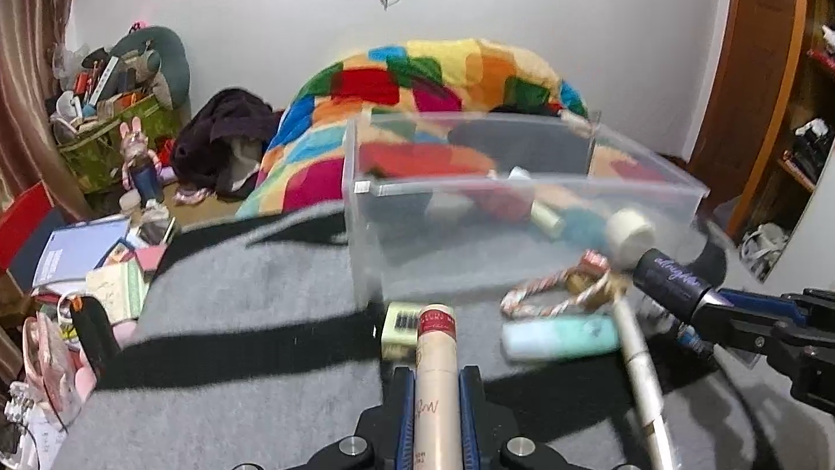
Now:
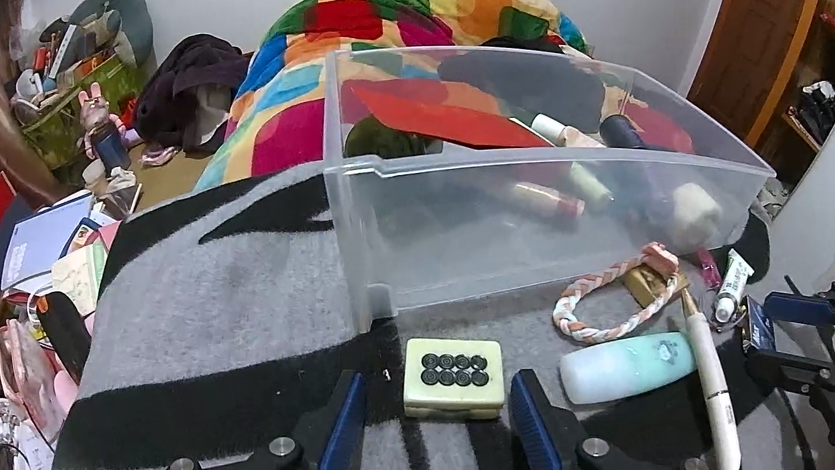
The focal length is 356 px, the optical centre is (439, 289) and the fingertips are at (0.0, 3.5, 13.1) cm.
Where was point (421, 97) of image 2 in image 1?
[428, 157]
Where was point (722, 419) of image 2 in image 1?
[640, 376]
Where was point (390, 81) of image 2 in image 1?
[404, 145]
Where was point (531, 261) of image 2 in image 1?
[494, 268]
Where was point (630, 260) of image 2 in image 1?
[571, 267]
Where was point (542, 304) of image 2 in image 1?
[497, 297]
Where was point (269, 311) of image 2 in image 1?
[295, 294]
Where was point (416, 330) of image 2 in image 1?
[397, 301]
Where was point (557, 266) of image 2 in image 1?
[515, 273]
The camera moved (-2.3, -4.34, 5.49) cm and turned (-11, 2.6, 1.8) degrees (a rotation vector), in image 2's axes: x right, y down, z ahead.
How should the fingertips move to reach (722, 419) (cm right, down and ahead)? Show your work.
In image 1: (640, 376)
Lens distortion: too large to triangulate
Depth: about 10.3 cm
Right of the camera: about 11.5 cm
Down from the camera: about 5.3 cm
Offset = (right, down, depth) - fingertips = (11.5, 5.3, 10.3) - (0.0, 3.5, 13.1) = (11.5, 1.8, -2.8) cm
If I closed now, would that point be between the fingertips? no
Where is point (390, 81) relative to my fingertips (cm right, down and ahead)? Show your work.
In image 1: (404, 145)
Lens distortion: too large to triangulate
Depth: about 20.5 cm
Right of the camera: about -3.2 cm
Down from the camera: about -13.7 cm
Offset = (right, down, depth) - fingertips = (-3.2, -13.7, 20.5) - (0.0, 3.5, 13.1) = (-3.2, -17.2, 7.4) cm
If I closed now, would that point be between the fingertips? no
